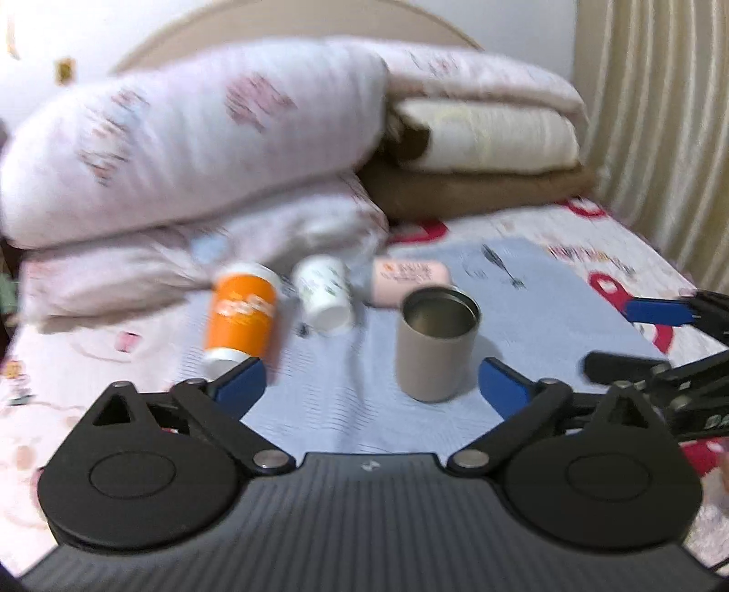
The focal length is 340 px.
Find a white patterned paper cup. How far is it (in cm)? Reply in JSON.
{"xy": [325, 293], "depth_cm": 39.7}
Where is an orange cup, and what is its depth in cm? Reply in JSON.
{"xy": [241, 313], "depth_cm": 35.5}
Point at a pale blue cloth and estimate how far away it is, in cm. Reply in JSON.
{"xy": [546, 291], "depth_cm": 48.5}
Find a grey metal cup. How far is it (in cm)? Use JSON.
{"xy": [437, 343], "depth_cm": 27.6}
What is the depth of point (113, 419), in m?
0.072
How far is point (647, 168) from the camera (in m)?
0.840
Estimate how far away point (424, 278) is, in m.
0.424
